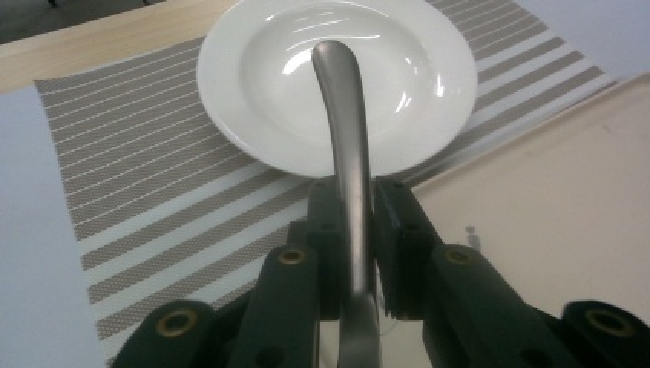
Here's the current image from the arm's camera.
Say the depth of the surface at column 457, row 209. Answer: approx. 9.0 inches
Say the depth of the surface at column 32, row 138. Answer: approx. 9.7 inches
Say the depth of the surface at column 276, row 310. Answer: approx. 2.2 inches
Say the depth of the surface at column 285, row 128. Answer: approx. 9.7 inches
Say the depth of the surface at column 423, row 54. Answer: approx. 10.6 inches
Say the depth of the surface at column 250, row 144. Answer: approx. 8.4 inches
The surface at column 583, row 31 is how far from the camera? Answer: approx. 12.9 inches
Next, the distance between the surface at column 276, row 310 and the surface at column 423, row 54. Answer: approx. 10.4 inches
